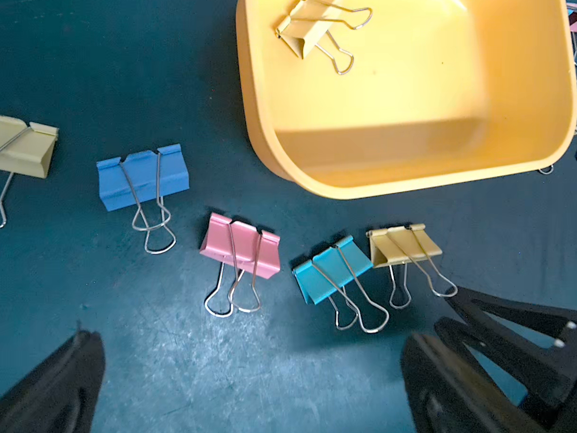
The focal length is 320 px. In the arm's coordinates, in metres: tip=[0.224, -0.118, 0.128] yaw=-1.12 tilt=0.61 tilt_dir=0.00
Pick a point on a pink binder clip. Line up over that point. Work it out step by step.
Pink binder clip: at (234, 244)
Where the gripper would land: (199, 267)
Gap right in the image ≈ 0.020 m
Gap up in the image ≈ 0.015 m
Image right, in the arm's axes = (cos(yaw), sin(yaw)) = (cos(-1.12), sin(-1.12)) = (0.436, -0.900)
Image up, in the arm's axes = (-sin(yaw), cos(yaw)) = (0.900, 0.436)
Move = gap right × image right + gap up × image up = 0.020 × (0.436, -0.900) + 0.015 × (0.900, 0.436) = (0.022, -0.011) m
Goal = tip + move = (0.224, -0.118) + (0.022, -0.011) = (0.246, -0.129) m
Length of the move = √(0.022² + (-0.011)²) = 0.025 m
Lined up already (within 0.02 m)? 0.025 ≥ 0.02, so no
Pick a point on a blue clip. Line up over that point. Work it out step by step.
Blue clip: at (339, 266)
Where the gripper would land: (199, 267)
Gap right in the image ≈ 0.100 m
Gap up in the image ≈ -0.005 m
Image right, in the arm's axes = (cos(yaw), sin(yaw)) = (cos(-1.12), sin(-1.12)) = (0.436, -0.900)
Image up, in the arm's axes = (-sin(yaw), cos(yaw)) = (0.900, 0.436)
Move = gap right × image right + gap up × image up = 0.100 × (0.436, -0.900) + (-0.005) × (0.900, 0.436) = (0.039, -0.092) m
Goal = tip + move = (0.224, -0.118) + (0.039, -0.092) = (0.263, -0.210) m
Length of the move = √(0.039² + (-0.092)²) = 0.100 m
Lined up already (within 0.02 m)? 0.100 ≥ 0.02, so no
